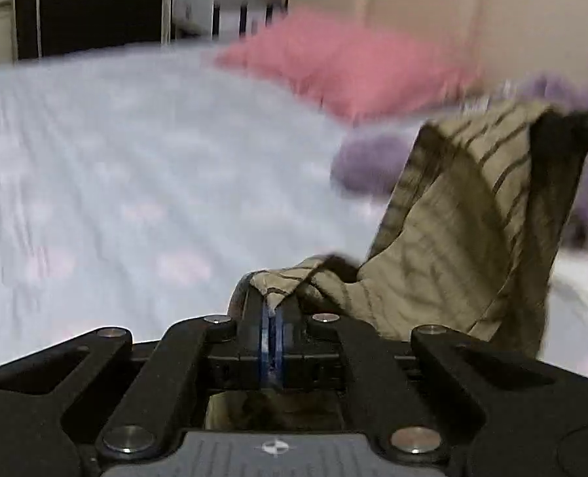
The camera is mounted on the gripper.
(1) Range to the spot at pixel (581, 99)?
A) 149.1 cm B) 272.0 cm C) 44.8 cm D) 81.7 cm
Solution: D)
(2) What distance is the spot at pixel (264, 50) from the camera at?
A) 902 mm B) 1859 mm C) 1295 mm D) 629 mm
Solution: C)
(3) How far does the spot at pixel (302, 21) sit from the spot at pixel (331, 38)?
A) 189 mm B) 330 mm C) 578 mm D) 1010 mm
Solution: A)
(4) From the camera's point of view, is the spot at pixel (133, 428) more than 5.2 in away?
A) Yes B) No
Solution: B)
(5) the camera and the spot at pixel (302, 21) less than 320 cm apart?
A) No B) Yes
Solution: B)
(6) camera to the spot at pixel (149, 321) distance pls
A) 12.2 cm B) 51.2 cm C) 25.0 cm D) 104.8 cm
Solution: B)
